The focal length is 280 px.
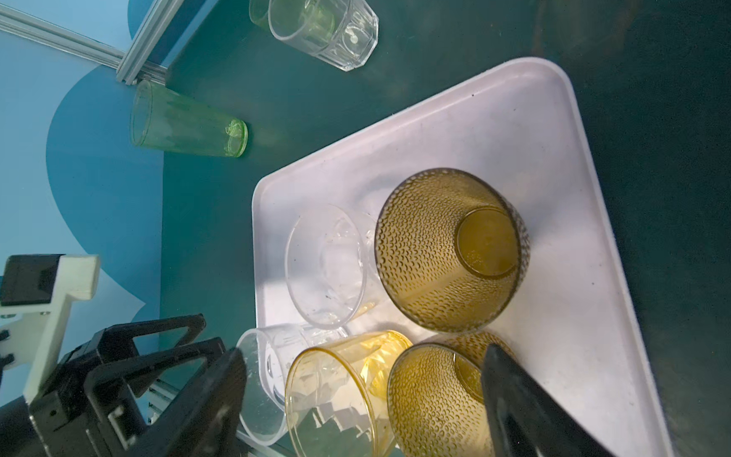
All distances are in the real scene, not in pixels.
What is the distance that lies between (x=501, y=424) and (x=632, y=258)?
15.2 centimetres

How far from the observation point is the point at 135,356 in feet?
0.648

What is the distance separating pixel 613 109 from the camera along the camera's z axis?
0.595 feet

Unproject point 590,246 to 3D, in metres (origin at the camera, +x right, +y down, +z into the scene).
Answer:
(0.143, 0.010, 0.188)

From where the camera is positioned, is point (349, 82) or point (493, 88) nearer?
point (493, 88)

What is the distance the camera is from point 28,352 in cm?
18.0

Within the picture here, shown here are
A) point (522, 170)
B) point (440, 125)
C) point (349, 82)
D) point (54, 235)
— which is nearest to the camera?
point (522, 170)

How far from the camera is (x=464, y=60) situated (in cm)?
23.7

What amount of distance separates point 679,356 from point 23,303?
390mm

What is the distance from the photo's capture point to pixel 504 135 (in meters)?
0.217

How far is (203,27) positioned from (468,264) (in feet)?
2.265

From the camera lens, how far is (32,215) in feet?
1.673

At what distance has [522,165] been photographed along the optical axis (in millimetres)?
210

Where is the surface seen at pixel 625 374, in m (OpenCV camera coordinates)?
(0.152, 0.079, 0.179)

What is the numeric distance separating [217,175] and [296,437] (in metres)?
0.423

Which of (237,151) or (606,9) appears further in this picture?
(237,151)

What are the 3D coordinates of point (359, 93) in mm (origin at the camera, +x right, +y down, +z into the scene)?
(-7, -141, 306)

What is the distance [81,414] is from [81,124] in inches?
26.39

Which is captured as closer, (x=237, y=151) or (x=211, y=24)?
(x=237, y=151)

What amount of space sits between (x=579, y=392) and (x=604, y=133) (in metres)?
0.154

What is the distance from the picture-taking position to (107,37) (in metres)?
0.574

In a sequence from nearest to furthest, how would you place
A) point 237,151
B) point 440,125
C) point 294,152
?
point 440,125
point 294,152
point 237,151

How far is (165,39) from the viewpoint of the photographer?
1.942 feet
